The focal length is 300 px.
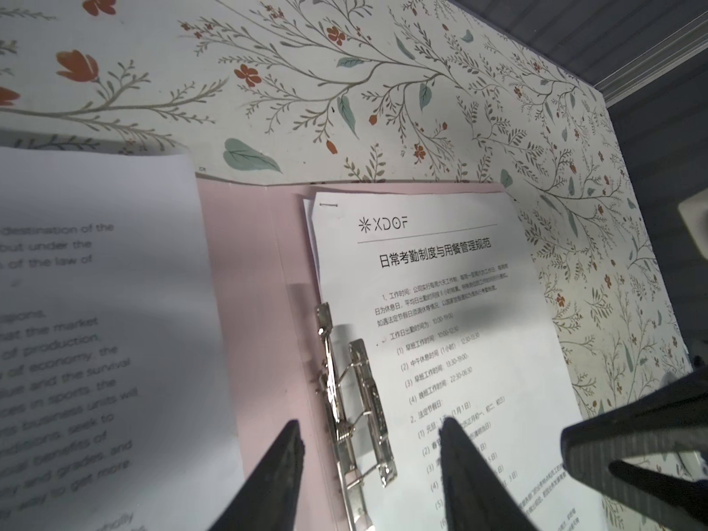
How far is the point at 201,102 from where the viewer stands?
0.172m

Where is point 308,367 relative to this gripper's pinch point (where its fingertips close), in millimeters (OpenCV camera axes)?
(-28, 1, 69)

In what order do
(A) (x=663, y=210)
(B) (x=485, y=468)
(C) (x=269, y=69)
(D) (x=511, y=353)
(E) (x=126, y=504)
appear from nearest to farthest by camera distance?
(B) (x=485, y=468), (E) (x=126, y=504), (C) (x=269, y=69), (D) (x=511, y=353), (A) (x=663, y=210)

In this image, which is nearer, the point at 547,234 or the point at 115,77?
the point at 115,77

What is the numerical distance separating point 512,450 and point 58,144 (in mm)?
317

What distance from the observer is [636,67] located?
1.714 feet

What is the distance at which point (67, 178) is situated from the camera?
0.444 ft

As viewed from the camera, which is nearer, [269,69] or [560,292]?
[269,69]

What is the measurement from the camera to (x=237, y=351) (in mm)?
149

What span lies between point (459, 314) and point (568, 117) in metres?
0.395

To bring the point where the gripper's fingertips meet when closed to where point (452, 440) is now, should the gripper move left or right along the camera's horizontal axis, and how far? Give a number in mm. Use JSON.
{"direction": "right", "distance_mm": 23}

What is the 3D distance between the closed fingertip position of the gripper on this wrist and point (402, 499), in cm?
10.6

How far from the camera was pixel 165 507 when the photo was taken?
123 mm

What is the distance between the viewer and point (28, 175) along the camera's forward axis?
130 mm

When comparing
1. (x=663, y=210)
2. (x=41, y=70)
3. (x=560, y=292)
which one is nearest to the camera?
(x=41, y=70)

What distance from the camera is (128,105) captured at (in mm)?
155

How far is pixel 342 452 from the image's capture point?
154 millimetres

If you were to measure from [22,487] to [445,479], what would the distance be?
0.144 metres

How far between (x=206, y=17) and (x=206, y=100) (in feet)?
0.180

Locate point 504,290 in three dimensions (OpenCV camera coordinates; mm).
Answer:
(135, 21, 257)

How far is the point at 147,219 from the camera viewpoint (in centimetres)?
14.5

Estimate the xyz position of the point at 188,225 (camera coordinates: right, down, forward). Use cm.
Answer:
(-8.1, -1.8, 15.2)

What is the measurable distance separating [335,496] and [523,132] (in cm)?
39.0

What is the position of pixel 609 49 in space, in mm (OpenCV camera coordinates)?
(443, -348, 488)

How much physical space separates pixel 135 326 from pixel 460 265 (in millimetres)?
210

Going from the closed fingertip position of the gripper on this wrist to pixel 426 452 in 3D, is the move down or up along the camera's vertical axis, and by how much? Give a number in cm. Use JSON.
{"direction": "down", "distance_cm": 5.7}

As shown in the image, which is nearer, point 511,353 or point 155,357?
point 155,357
